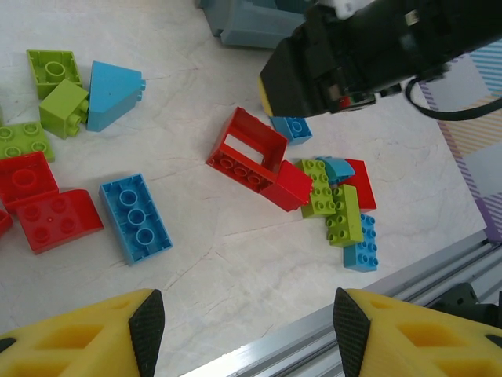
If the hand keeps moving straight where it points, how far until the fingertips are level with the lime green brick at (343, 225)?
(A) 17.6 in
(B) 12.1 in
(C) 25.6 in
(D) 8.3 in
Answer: (D) 8.3 in
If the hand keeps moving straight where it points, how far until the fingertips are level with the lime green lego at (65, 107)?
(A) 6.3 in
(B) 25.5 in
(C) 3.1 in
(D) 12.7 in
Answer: (A) 6.3 in
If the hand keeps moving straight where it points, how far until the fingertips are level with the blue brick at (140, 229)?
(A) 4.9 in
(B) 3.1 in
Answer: (A) 4.9 in
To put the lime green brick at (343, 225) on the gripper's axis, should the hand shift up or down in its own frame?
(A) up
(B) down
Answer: (B) down
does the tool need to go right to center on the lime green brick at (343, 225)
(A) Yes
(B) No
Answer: (A) Yes
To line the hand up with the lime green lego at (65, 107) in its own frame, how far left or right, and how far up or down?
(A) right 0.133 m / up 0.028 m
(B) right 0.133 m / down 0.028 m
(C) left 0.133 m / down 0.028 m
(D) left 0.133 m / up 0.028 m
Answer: (D) left 0.133 m / up 0.028 m
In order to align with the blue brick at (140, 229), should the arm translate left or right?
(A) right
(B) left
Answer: (B) left
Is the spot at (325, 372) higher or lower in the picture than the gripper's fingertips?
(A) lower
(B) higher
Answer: (A) lower
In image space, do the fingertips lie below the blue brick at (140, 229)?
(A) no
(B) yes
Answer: (B) yes
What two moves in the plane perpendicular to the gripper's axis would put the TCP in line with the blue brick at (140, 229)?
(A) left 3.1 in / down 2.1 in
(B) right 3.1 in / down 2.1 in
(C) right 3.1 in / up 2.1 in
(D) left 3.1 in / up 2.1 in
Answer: (A) left 3.1 in / down 2.1 in
